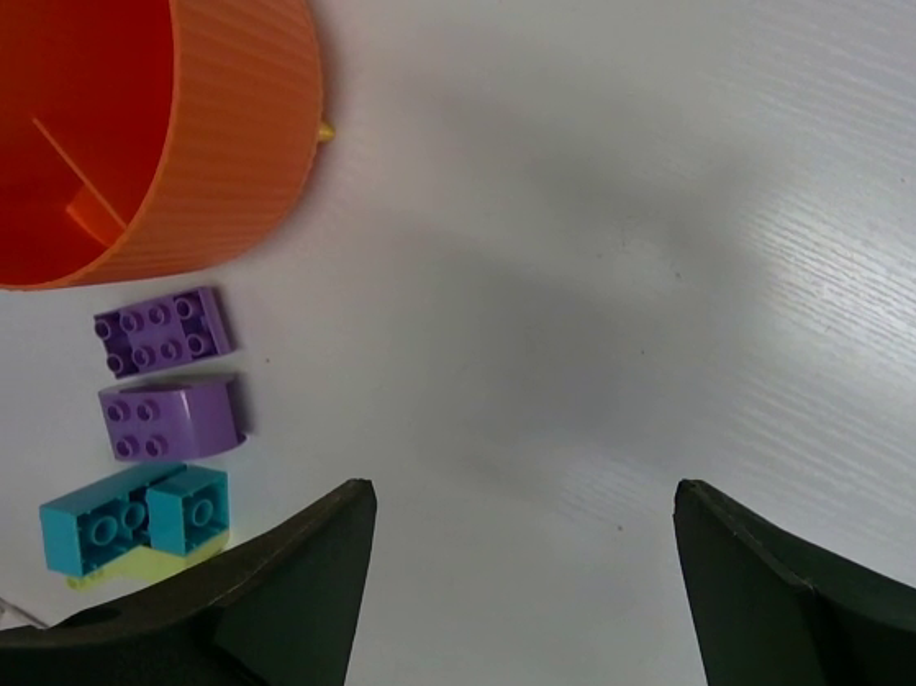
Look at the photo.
1. In the camera's view, shifting the gripper which way, left or right, would widen the sideways gap to the purple bricks near 163,333?
right
2. When a scanner sweeps this picture from top to bottom, does it reach the purple bricks near 163,333 earlier than the teal brick near 138,513?
yes
3. Which gripper side, right or left, should face away from the purple bricks near 163,333 for a sideways push, as the camera sees it?
right
